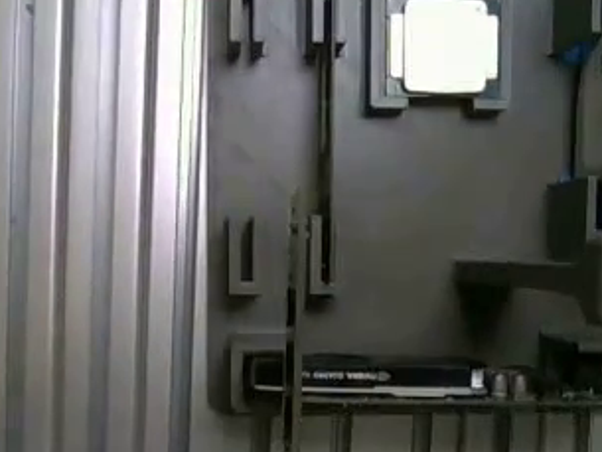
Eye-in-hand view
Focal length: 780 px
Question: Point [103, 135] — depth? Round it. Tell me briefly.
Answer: I'd estimate 14 inches.

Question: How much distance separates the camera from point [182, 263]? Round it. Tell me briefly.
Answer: It's roughly 14 inches from the lens.

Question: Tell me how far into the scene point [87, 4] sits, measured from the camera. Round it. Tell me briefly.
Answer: 14 inches from the camera.

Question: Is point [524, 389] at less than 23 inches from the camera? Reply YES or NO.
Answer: YES

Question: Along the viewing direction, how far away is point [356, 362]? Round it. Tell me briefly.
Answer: Estimated at 12 inches.

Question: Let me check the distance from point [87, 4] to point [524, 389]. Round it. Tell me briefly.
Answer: Around 10 inches.

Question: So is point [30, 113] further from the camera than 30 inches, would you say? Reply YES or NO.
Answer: NO

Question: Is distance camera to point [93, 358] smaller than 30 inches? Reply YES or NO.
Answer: YES

